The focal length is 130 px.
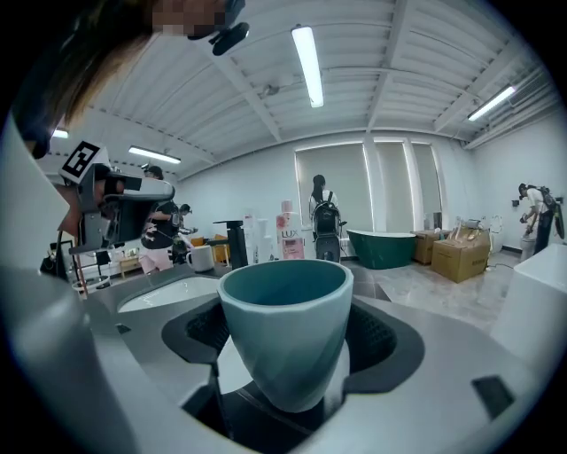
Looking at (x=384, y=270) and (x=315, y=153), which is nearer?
(x=384, y=270)

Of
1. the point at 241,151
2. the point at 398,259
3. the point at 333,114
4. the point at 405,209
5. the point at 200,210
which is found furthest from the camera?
the point at 200,210

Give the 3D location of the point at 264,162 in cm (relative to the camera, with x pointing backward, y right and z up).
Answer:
(-337.8, -54.6, 174.6)

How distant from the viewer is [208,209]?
400.2 cm

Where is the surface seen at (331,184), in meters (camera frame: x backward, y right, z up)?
(-3.083, 1.152, 1.039)

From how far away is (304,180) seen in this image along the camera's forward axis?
3260 millimetres

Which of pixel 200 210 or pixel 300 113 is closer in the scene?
pixel 300 113

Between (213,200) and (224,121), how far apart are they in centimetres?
240.6

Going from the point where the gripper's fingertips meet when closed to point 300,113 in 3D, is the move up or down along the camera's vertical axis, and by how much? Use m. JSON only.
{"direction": "up", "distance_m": 2.405}

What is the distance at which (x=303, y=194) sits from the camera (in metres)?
3.303

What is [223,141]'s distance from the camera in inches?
114.11

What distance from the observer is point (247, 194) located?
3.590 m

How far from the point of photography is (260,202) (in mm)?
3524

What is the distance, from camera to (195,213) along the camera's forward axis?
13.729 ft

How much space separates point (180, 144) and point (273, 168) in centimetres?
241.8

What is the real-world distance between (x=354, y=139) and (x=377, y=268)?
9.868 ft

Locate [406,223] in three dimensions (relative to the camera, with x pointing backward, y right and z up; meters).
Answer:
(-2.601, 2.971, 0.085)

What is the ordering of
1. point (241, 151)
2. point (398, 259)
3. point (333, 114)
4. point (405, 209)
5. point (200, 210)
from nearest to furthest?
point (398, 259)
point (333, 114)
point (405, 209)
point (241, 151)
point (200, 210)

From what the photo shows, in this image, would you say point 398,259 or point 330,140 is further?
point 330,140

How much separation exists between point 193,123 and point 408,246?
4845mm

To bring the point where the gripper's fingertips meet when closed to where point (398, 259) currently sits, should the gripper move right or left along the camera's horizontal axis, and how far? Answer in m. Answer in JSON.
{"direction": "right", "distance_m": 2.139}

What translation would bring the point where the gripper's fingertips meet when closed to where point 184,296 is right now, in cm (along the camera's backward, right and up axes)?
(-30.8, -38.3, -21.7)

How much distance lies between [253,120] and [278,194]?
1828 millimetres

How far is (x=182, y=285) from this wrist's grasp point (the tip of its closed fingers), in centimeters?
52.7

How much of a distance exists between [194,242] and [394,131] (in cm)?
688.1

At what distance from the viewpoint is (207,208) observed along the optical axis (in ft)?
13.151

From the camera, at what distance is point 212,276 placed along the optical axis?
1.470ft
